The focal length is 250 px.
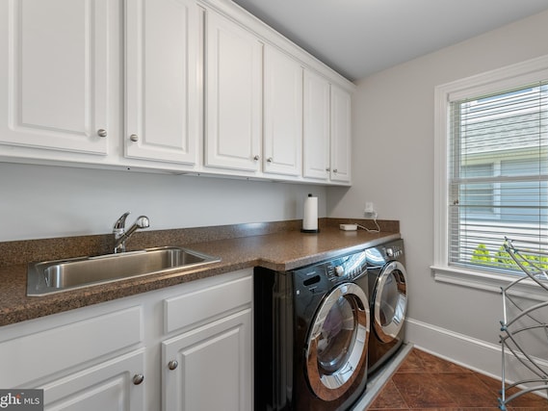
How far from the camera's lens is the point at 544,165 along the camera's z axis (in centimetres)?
154

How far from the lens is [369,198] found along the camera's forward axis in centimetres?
237

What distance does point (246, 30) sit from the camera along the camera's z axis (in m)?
1.57

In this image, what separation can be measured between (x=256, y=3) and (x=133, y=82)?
36.8 inches

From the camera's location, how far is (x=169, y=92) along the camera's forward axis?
4.19 ft

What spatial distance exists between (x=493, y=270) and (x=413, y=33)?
5.85 ft

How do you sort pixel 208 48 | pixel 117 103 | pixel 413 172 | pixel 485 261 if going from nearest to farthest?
pixel 117 103 < pixel 208 48 < pixel 485 261 < pixel 413 172

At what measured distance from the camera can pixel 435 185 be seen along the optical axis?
1958 millimetres

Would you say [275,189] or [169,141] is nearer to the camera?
[169,141]

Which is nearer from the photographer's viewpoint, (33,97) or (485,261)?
(33,97)

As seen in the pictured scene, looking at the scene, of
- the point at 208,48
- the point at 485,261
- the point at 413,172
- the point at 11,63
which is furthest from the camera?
the point at 413,172

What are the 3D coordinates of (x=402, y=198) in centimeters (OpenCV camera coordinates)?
(111, -6, 216)

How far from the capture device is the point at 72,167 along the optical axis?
4.34ft

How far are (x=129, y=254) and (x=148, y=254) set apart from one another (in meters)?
0.10

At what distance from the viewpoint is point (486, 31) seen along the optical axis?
1.72m

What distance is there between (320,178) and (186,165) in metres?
1.16

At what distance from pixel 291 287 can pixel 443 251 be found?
1.49 metres

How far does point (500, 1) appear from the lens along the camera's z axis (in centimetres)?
145

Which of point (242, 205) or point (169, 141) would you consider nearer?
point (169, 141)

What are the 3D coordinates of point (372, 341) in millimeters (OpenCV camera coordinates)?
(657, 904, 1669)

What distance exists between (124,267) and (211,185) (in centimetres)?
75

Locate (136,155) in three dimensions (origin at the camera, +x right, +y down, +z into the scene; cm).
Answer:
(-62, -23, 118)

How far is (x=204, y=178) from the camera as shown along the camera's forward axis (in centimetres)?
181
